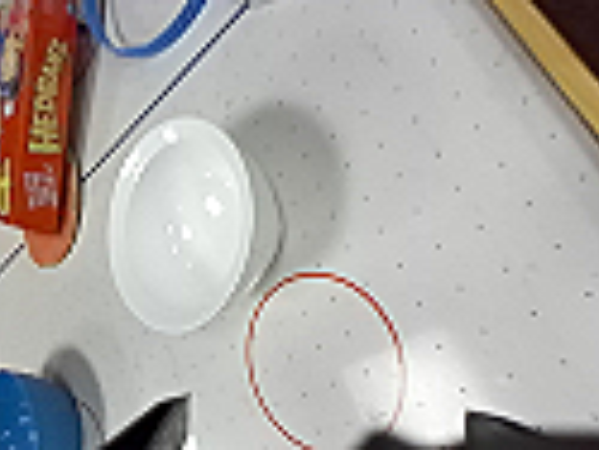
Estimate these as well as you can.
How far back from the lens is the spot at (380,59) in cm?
28.2 cm.
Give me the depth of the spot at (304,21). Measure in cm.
31.8 cm.
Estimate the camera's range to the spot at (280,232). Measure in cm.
31.2 cm.
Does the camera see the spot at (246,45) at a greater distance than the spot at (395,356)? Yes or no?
Yes.
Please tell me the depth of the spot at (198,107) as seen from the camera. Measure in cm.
37.1 cm.
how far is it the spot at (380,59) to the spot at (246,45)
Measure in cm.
12.2 cm.
